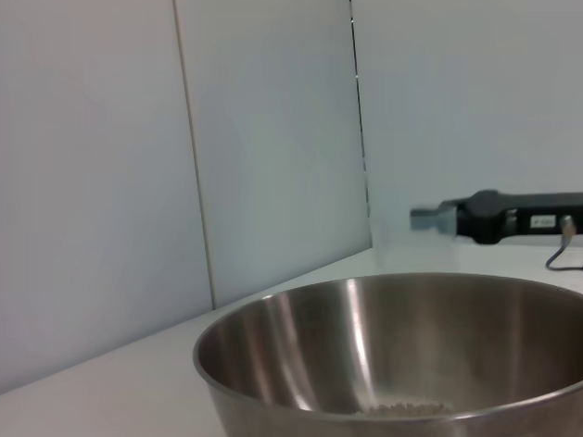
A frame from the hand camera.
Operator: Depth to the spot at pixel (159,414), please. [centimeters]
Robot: I'd say 43.2 centimeters.
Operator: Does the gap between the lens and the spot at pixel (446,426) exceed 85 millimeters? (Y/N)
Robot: Y.
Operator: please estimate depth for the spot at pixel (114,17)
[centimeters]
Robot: It's 59.5 centimeters away.
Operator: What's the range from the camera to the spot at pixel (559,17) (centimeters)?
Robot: Around 73.7 centimeters.
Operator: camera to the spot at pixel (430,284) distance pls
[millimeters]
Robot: I'd estimate 383 millimeters.
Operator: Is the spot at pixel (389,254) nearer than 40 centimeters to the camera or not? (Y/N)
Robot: N.
